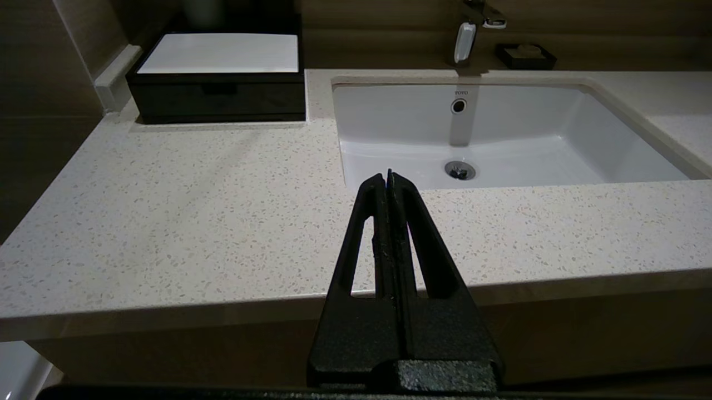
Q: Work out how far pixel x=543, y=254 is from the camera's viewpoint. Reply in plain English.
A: Its depth is about 350 millimeters.
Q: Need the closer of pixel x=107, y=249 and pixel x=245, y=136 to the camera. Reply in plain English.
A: Pixel x=107, y=249, by the look of it.
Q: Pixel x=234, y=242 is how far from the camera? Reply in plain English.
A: Roughly 340 millimeters from the viewpoint.
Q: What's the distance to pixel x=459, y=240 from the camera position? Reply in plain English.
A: Maybe 355 millimeters.
